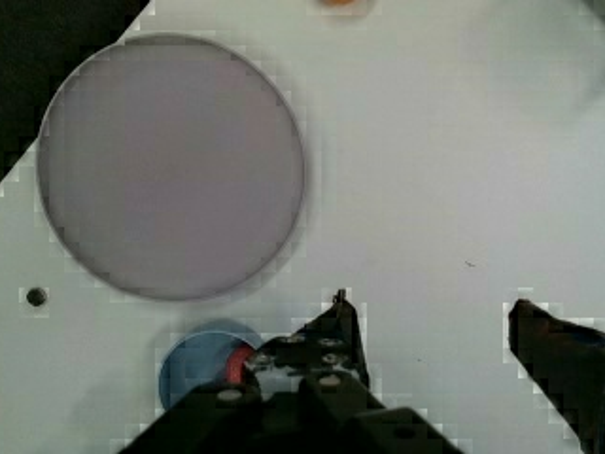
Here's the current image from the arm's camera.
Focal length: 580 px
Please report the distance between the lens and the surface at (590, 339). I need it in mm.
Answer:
About 134 millimetres.
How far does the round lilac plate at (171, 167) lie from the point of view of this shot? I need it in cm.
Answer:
About 48 centimetres.
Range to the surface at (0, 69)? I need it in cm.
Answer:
About 124 centimetres.
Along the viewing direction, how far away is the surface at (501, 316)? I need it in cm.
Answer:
About 49 centimetres.
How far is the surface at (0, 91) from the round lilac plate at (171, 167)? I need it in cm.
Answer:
About 96 centimetres.
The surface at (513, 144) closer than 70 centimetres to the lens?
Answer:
Yes.
